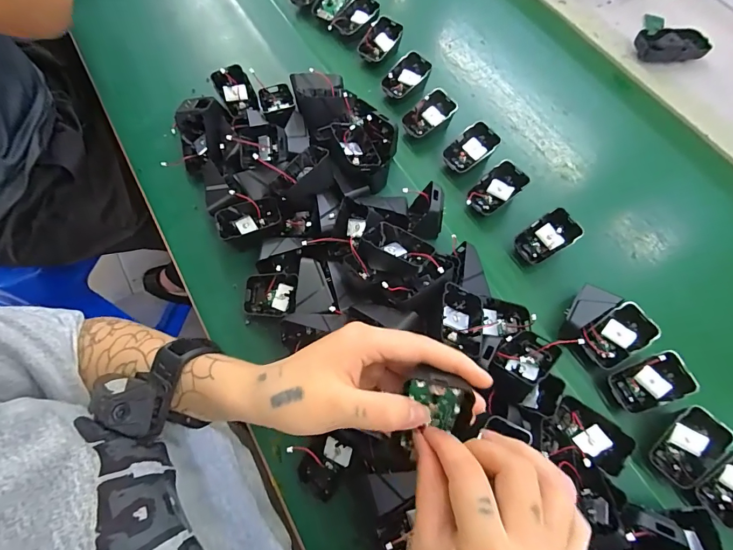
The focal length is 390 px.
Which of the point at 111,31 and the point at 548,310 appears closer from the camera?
the point at 548,310

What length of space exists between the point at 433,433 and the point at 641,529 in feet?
0.671

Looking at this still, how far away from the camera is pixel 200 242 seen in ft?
1.566

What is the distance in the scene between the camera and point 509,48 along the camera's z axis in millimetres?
624

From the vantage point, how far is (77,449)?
0.664ft

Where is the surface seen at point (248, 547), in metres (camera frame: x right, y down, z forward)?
(-0.096, 0.223, 0.321)

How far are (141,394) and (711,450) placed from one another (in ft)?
1.583

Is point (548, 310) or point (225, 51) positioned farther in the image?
point (225, 51)

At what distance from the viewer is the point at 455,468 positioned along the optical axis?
8.01 inches

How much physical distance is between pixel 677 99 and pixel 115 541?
0.821m

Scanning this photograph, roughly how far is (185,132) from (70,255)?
274 mm

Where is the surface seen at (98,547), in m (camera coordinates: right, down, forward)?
(-0.130, 0.132, 0.192)

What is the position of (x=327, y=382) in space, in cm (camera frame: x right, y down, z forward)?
(-2.3, 6.3, 23.2)

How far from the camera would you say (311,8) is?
2.026 ft

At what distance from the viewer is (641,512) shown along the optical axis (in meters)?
0.303

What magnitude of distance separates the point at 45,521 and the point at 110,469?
0.114 ft

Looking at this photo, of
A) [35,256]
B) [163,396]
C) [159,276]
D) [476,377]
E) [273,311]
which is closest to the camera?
[476,377]

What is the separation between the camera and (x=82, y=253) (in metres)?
0.598

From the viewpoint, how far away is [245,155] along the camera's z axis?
46.0 centimetres

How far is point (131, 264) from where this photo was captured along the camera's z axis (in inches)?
46.52

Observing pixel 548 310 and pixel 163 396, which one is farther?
pixel 548 310

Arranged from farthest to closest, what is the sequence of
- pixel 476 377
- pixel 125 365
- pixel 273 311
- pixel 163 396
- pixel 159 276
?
pixel 159 276, pixel 273 311, pixel 125 365, pixel 163 396, pixel 476 377

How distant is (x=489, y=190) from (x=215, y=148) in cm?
34.4
